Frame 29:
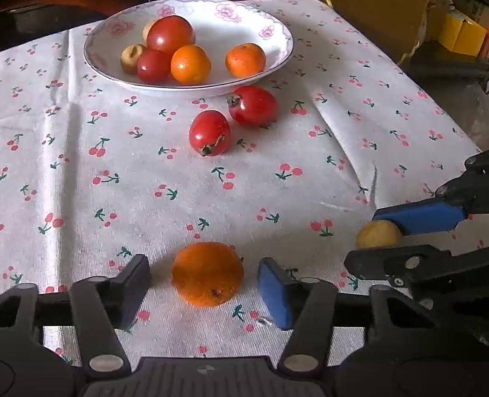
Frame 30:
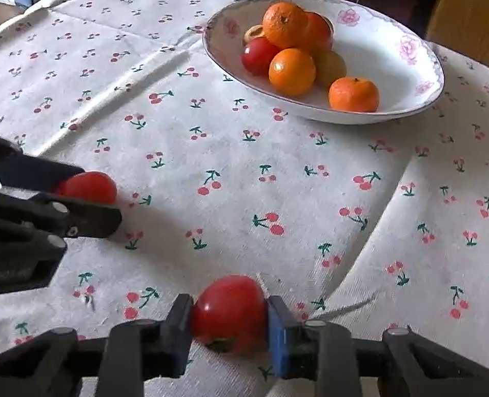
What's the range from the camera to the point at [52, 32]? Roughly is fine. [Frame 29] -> 39 cm
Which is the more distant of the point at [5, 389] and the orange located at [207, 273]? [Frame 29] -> the orange located at [207, 273]
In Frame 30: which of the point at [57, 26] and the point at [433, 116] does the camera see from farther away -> the point at [57, 26]
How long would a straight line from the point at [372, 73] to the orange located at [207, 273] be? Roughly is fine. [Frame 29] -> 27 cm
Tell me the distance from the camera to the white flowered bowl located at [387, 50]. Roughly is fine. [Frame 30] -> 29 cm
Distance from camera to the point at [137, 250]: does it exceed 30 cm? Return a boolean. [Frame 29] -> false
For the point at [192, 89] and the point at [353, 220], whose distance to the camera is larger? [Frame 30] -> the point at [192, 89]
